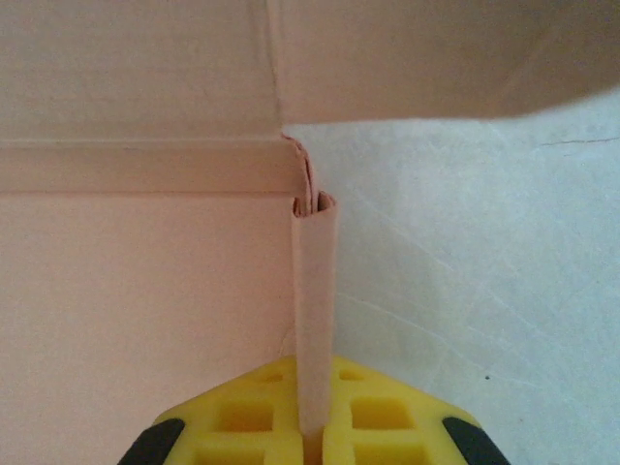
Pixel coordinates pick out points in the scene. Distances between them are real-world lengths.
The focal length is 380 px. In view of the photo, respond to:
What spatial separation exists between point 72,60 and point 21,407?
10.1 cm

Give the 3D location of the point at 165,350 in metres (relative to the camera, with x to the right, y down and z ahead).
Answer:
(-0.038, 0.032, 0.104)

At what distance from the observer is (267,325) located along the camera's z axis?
10.1cm

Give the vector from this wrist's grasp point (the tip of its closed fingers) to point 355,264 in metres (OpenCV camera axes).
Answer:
(0.012, -0.027, 0.012)

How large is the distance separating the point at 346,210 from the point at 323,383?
5.0 centimetres

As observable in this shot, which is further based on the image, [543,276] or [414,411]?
[543,276]

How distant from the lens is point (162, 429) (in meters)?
0.061

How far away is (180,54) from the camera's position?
9.4 centimetres

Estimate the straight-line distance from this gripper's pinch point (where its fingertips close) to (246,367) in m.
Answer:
0.021

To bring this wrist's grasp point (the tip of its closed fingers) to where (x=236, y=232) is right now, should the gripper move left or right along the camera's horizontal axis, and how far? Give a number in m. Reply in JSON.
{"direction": "left", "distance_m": 0.019}

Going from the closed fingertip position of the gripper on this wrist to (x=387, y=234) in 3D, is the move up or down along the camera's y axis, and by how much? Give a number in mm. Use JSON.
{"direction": "up", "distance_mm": 35}

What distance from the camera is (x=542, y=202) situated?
0.097 metres

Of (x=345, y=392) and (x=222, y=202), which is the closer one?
(x=345, y=392)

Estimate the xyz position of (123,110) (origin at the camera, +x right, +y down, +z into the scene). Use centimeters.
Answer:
(-4.6, -3.1, 9.5)

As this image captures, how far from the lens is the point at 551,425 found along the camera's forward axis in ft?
0.349

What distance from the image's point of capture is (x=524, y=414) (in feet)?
0.350

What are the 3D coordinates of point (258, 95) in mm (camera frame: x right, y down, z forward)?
(-12, -34, 94)

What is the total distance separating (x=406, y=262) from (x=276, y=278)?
0.035 meters

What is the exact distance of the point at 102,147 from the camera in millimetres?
96

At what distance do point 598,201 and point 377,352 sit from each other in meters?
0.069

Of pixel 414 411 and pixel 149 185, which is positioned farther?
pixel 149 185

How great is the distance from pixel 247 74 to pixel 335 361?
0.237 feet

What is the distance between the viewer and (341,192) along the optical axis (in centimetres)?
10.1

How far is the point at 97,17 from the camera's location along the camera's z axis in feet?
0.309

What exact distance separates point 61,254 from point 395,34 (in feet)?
0.339
